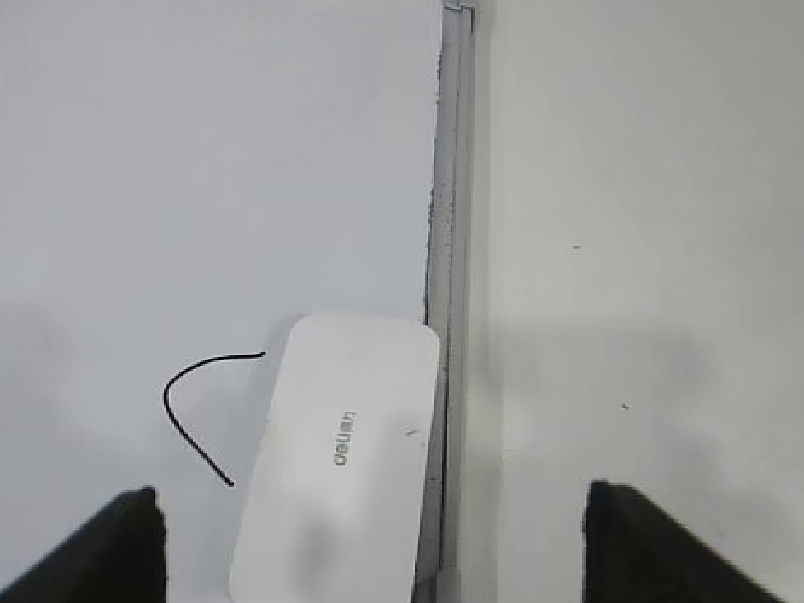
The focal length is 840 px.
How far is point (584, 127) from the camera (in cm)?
47.3
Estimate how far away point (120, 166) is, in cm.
44.0
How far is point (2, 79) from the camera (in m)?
0.481
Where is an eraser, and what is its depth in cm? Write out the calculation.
Position in the image: (337, 477)
Endpoints: (254, 464), (424, 489)
Apparent size = sqrt((424 - 254)^2 + (489 - 464)^2) = 172 px
Actual size: about 6.3 cm
Depth = focal length * actual size / apparent size = 840 * 6.3 / 172 = 30.8 cm
